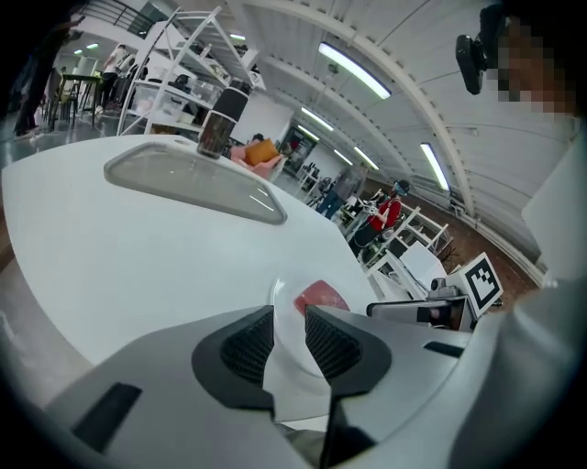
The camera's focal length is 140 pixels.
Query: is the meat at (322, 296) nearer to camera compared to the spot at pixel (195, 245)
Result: No
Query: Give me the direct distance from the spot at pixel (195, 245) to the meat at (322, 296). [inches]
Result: 6.3 in
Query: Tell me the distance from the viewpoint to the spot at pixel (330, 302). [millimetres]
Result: 160 mm
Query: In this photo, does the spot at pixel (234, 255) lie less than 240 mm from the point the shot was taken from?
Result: Yes
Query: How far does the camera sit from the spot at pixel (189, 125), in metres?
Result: 1.448 m
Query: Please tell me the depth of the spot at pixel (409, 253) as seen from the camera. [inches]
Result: 42.2 in
